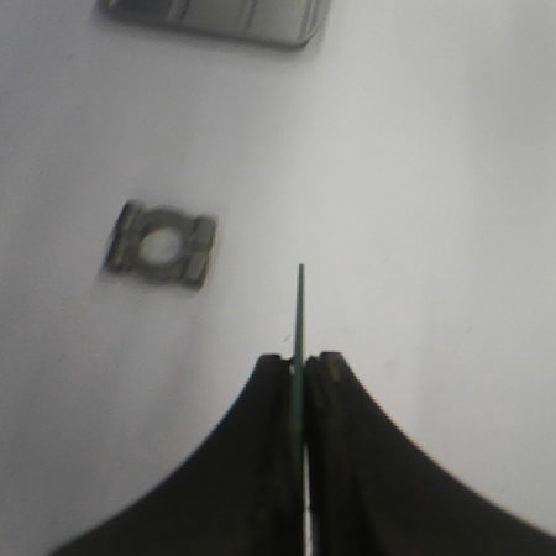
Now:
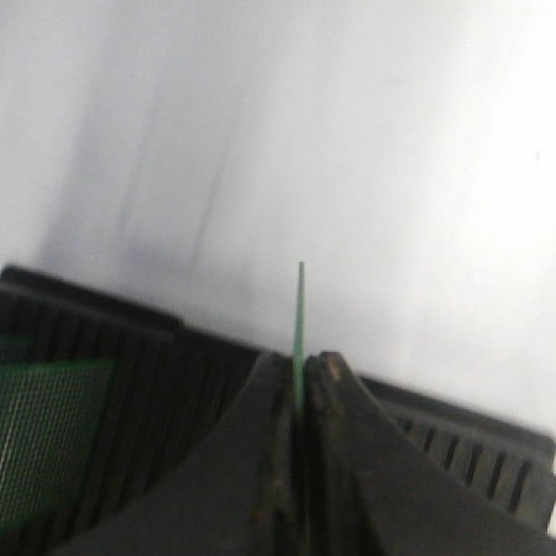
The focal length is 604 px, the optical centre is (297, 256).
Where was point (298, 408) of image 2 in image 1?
on the gripper
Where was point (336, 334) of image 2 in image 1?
out of view
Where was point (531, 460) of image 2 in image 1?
out of view
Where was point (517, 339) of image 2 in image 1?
out of view
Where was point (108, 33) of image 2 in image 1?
out of view
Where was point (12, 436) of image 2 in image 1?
out of view
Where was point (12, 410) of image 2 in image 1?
out of view
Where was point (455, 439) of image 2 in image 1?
out of view
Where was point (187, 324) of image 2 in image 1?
out of view
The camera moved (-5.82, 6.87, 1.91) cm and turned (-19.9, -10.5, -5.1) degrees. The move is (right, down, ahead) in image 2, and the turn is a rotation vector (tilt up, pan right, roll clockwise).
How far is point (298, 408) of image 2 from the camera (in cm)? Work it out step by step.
Match in image 1: it moves with the camera, so can't triangulate
Estimated depth ≈ 10.6 cm
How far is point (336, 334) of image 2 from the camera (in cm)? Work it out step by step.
Match in image 1: out of view, so can't triangulate
Estimated depth ≈ 28.1 cm
